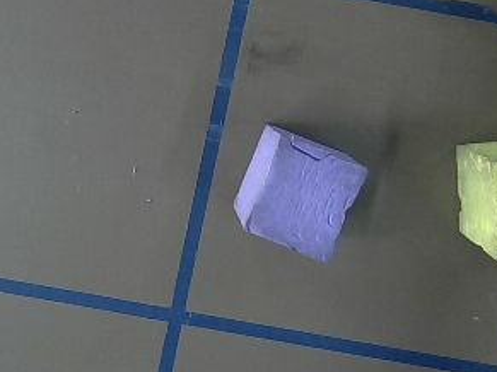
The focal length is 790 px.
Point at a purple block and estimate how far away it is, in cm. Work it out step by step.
Position in the image: (298, 191)
Opposite edges: (277, 243), (318, 144)
Span in the image = sqrt((318 - 277)^2 + (243 - 144)^2) = 107 px
Physical span ≈ 6.5 cm
Depth = focal length * physical span / span in the image = 790 * 6.5 / 107 = 48.0 cm
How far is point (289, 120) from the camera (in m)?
0.523
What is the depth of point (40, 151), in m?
0.531
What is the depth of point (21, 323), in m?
0.557
